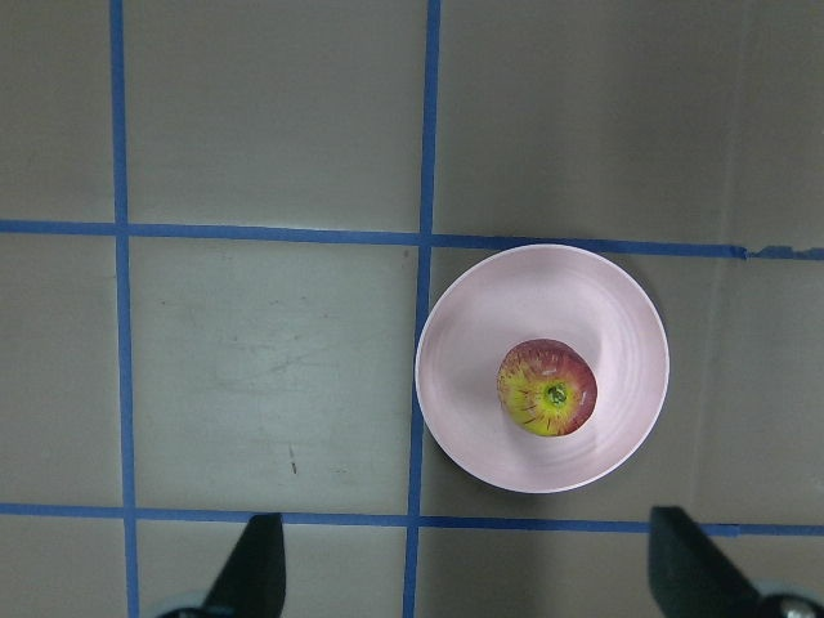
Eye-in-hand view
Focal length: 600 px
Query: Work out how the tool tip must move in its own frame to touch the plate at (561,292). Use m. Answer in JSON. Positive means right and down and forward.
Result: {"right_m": 0.106, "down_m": -0.038, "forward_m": 0.326}
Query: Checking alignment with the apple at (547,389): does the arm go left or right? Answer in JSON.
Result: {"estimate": "right"}
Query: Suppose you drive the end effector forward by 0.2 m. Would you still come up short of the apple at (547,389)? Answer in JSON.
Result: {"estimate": true}
